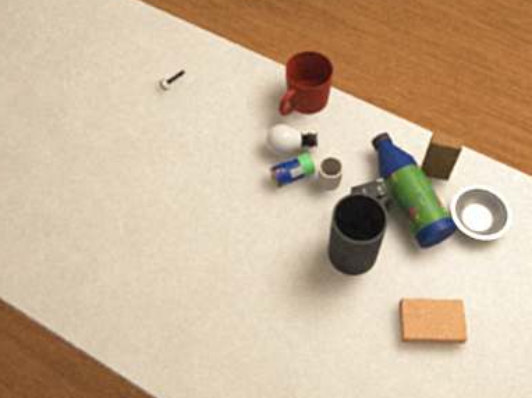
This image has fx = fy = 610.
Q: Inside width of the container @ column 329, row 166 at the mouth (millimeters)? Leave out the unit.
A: 32
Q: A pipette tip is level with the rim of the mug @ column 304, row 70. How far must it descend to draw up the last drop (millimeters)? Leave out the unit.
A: 67
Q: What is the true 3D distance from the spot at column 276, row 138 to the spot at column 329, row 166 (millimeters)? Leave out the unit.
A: 90
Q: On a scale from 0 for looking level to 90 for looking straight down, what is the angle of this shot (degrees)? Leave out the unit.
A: 63
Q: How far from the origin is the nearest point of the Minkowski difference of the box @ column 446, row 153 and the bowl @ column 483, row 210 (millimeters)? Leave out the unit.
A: 31
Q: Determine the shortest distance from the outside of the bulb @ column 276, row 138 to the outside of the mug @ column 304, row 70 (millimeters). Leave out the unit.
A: 18
